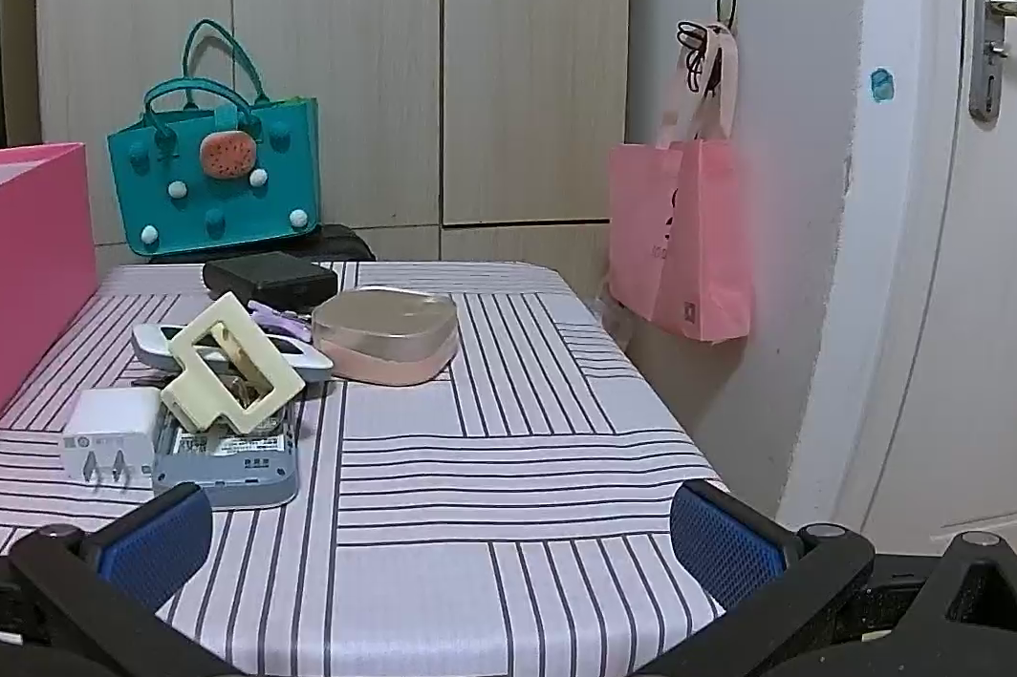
Q: Does a band rising from the image's bottom edge touch the white plug charger before it touches the pink tote?
A: Yes.
Q: Scanning the photo from the right edge inward, does the pink tote show up earlier than the teal handbag?
A: Yes.
Q: If the robot shifts sideways to the camera's right, does it go away from or toward the white plug charger?
A: Away from.
Q: If depth is the z coordinate along the optical axis, pointing away from the lens, is the depth of the white plug charger higher than that of the pink tote?
A: No.
Q: If the box drawn around the teal handbag is expanded until it covers the pink tote too, which vertical edge of the box stays where it was, the left or right one?
A: Left.
Q: If the white plug charger swapped spots with whatever lies at the centre of the frame, would the centre item head right or left?
A: Left.
